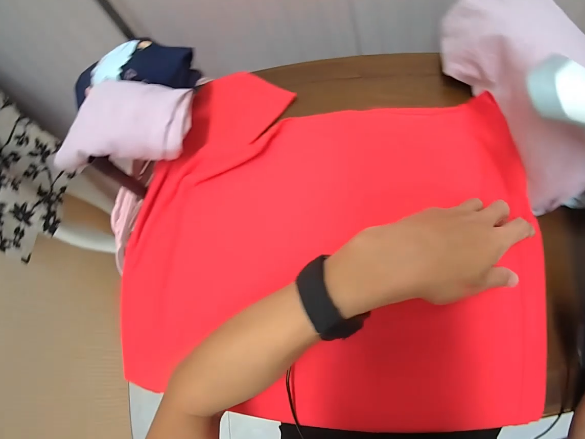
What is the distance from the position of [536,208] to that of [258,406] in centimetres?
39.7

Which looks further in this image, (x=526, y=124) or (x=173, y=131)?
(x=173, y=131)

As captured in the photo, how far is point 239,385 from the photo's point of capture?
0.233 metres

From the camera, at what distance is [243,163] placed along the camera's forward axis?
0.430 metres

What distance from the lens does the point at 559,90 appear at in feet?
0.530

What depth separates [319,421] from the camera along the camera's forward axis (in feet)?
0.966

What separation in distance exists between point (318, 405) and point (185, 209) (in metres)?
0.314

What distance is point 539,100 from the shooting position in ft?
0.564

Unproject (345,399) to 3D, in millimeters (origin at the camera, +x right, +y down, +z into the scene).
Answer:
(54, 193, 295)

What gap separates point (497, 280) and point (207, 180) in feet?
1.264

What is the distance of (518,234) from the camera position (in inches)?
8.62

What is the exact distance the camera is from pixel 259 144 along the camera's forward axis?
1.430 ft

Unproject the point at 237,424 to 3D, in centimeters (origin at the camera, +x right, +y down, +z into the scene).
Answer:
(-21.9, 73.7, 95.4)

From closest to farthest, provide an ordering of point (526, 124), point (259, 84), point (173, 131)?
point (526, 124) → point (173, 131) → point (259, 84)

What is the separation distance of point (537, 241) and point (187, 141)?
53.4 centimetres

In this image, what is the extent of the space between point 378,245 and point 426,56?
0.373 meters

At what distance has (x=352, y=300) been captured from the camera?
0.638ft

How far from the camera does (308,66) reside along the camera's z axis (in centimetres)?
47.3

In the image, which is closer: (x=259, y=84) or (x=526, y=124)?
(x=526, y=124)

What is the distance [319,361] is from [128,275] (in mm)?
317

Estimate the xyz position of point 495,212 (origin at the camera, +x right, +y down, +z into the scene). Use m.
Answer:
(0.179, -0.008, 0.238)

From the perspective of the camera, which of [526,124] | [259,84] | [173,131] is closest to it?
[526,124]
